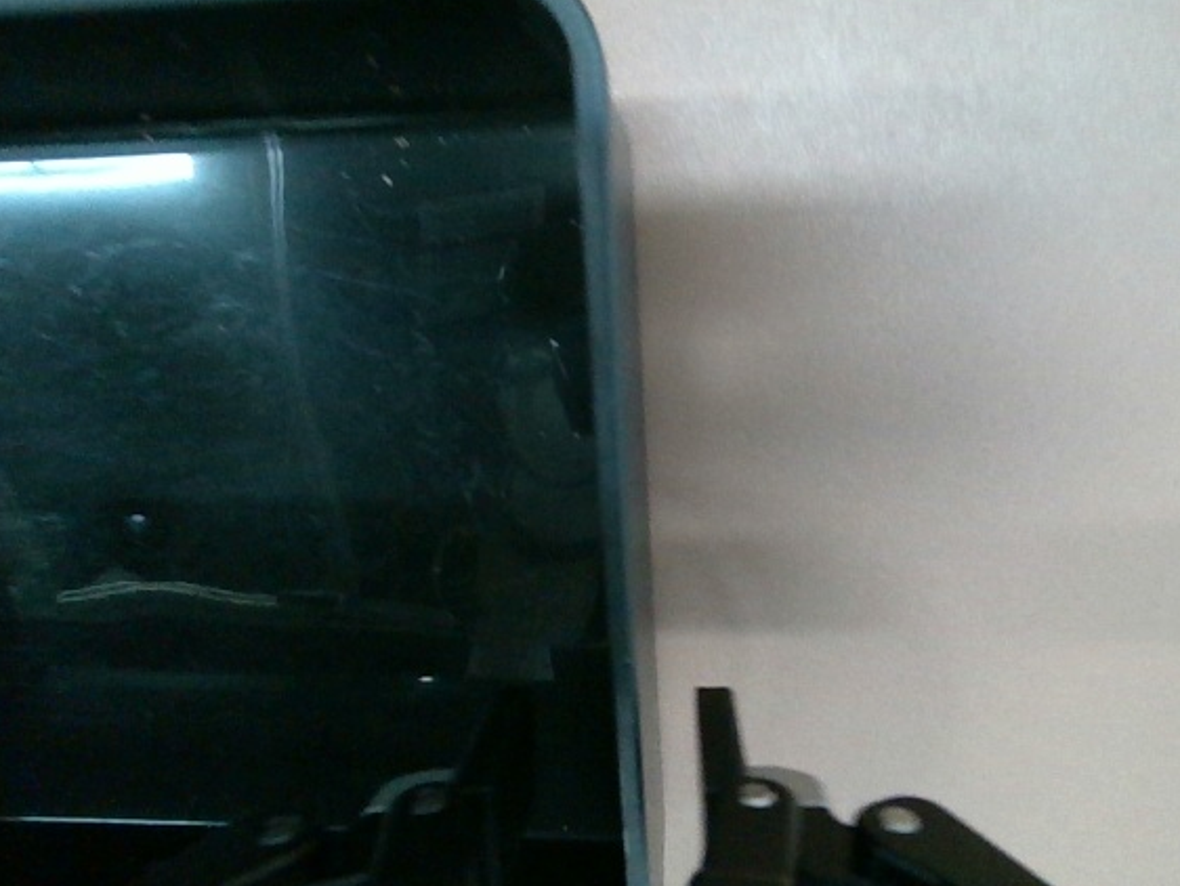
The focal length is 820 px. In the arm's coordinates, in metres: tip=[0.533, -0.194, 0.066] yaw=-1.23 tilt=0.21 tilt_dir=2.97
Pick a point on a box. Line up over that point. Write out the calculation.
Box: pixel (599, 242)
Where the gripper would land: (653, 562)
Offset right in the image ≈ 0.005 m, after correcting for the viewing angle (in raw pixels, the point is left of the landing spot)
Offset up in the image ≈ 0.097 m
Image right, in the arm's axes = (cos(yaw), sin(yaw)) = (cos(-1.23), sin(-1.23)) = (0.334, -0.942)
Image up, in the arm's axes = (-sin(yaw), cos(yaw)) = (0.942, 0.334)
Move = offset right × image right + offset up × image up = 0.005 × (0.334, -0.942) + 0.097 × (0.942, 0.334) = (0.093, 0.028) m
New position = tip + move = (0.533, -0.194) + (0.093, 0.028) = (0.626, -0.166) m
Distance to move = √(0.093² + 0.028²) = 0.097 m
Lined up before moving (within 0.02 m)? 0.097 ≥ 0.02, so no
